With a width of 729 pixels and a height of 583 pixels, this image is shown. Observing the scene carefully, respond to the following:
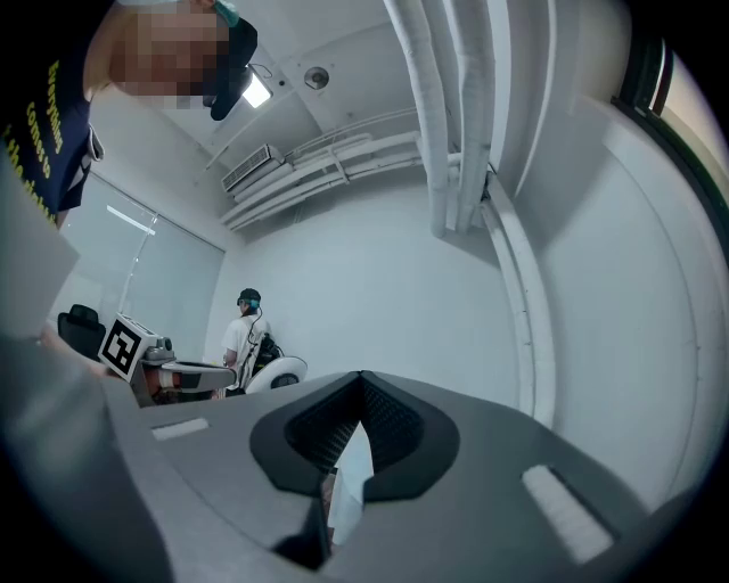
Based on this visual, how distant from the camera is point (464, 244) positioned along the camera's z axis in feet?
4.112

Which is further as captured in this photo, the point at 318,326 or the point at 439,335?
the point at 318,326

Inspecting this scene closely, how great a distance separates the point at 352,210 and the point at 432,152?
1231 millimetres

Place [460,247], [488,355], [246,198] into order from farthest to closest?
1. [246,198]
2. [460,247]
3. [488,355]

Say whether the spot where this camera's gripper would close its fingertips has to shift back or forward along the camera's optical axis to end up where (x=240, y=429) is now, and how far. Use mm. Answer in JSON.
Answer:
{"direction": "back", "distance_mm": 64}

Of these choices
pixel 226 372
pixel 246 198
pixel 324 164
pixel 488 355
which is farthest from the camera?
pixel 246 198

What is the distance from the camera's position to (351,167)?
59.36 inches

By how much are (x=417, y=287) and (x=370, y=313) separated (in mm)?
421

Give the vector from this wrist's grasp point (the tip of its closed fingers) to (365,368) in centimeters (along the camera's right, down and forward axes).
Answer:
(0.6, 56.2, 113.3)

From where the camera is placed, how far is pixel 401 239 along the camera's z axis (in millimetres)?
1468

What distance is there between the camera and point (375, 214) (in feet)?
5.456

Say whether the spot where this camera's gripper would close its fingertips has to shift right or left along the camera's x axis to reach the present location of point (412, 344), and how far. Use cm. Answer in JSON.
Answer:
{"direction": "right", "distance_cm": 34.9}

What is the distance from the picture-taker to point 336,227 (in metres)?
1.802

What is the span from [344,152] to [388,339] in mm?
1693

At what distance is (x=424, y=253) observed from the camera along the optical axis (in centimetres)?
135.5

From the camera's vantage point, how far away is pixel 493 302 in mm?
1050

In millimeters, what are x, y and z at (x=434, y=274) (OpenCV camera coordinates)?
(536, -99, 1273)

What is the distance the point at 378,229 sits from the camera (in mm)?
1589

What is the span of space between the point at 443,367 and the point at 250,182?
8.967 feet

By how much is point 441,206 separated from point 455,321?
2.608 feet

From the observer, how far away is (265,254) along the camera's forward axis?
7.056 ft

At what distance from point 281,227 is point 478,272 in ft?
7.881

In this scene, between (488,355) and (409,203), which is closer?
(488,355)

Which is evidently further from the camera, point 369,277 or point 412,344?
point 369,277

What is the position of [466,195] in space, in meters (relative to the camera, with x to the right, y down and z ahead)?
(0.636, -0.582, 0.914)

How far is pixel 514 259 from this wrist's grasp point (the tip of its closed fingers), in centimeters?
104.5

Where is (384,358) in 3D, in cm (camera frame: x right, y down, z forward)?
(14.2, 52.2, 121.6)
